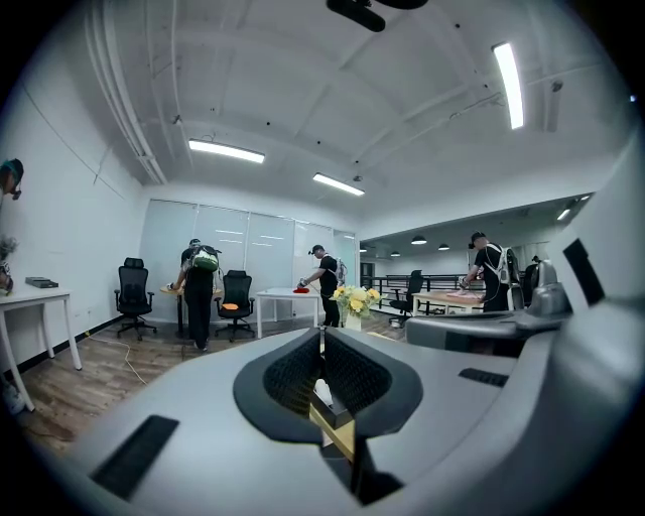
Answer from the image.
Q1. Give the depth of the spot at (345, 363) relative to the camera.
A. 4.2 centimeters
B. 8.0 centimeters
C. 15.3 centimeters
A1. B

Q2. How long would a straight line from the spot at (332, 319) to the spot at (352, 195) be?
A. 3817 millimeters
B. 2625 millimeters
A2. A

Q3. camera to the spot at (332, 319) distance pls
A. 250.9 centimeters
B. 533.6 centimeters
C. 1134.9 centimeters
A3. A

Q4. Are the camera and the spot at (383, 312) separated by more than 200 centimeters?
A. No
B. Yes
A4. B

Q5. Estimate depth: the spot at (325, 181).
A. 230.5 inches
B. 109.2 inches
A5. B

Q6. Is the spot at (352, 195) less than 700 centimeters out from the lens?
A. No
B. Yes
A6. B

